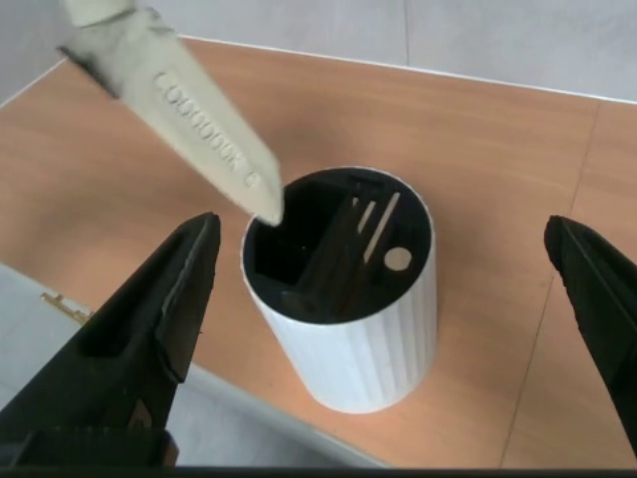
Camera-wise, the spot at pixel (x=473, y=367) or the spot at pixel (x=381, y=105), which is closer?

the spot at pixel (x=473, y=367)

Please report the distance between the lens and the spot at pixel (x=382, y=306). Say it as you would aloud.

twenty-eight centimetres

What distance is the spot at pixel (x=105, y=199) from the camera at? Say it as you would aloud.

seventy-two centimetres

